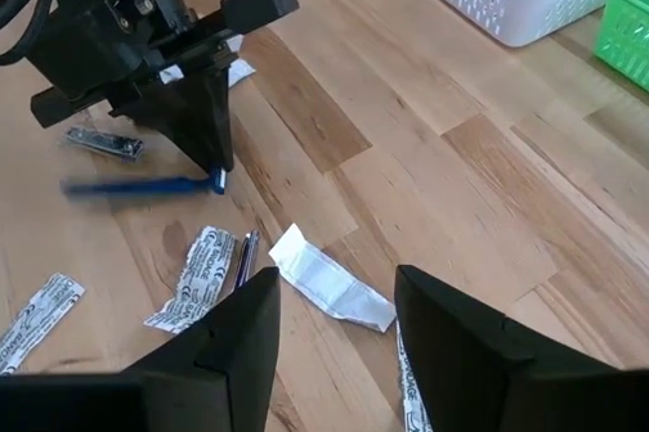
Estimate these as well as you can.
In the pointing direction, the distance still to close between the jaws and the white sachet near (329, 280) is 13 centimeters.
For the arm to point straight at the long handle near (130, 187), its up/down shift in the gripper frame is 4 centimeters down.
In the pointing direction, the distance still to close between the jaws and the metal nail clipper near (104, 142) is 22 centimeters.
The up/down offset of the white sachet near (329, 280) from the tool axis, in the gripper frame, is 7 centimeters down.
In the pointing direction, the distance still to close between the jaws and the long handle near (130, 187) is 20 centimeters.
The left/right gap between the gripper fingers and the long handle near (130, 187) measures 14 centimeters to the left.
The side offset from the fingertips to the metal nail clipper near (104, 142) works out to 17 centimeters to the left.
